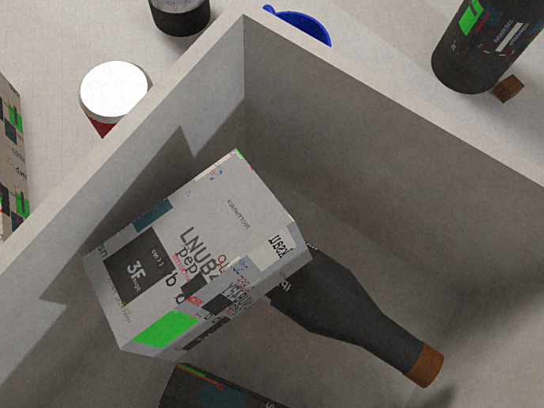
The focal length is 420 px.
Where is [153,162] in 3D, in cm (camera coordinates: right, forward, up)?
(-8.3, 29.6, 2.9)

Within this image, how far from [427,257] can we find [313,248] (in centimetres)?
14.1

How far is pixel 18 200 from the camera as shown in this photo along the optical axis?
436mm

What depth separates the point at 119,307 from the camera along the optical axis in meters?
0.248

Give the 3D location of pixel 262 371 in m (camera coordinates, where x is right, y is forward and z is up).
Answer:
(-0.010, 0.410, -0.164)

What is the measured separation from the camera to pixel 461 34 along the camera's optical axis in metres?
0.480

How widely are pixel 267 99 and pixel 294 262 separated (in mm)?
145

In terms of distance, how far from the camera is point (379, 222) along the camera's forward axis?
417mm

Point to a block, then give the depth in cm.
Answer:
[507,88], 52.0 cm

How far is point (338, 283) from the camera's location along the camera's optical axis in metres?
0.322

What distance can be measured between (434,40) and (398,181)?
1.061 feet

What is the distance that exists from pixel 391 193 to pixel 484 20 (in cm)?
23.4

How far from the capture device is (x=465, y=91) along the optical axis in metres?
0.535

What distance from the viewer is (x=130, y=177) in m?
0.280

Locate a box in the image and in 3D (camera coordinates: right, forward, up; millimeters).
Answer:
(195, 261), at (-45, 249, -34)

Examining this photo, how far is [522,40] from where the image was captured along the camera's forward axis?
0.452 metres
